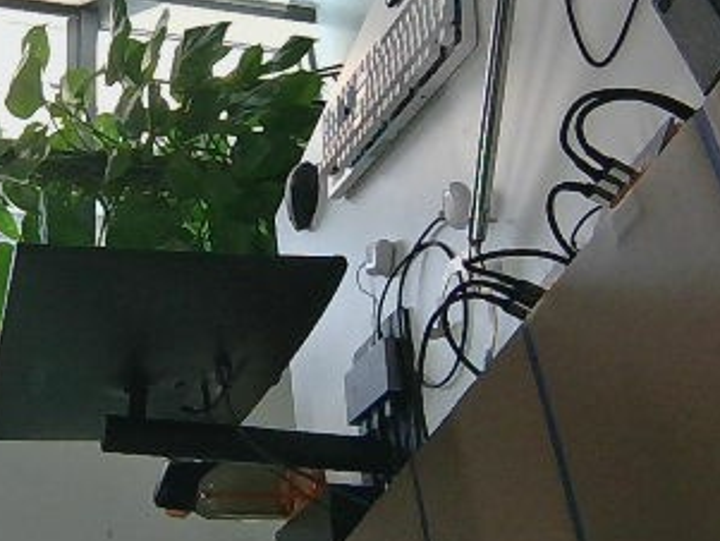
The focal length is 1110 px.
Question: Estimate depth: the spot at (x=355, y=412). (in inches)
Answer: 53.2 inches

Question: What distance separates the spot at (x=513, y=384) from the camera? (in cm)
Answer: 88.3 centimetres

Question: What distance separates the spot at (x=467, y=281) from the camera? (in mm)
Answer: 1032 millimetres

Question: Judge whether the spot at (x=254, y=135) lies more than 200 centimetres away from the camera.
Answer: yes

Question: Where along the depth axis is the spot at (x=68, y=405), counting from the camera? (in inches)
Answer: 49.6 inches

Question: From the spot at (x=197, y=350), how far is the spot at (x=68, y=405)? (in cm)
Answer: 19.8 centimetres

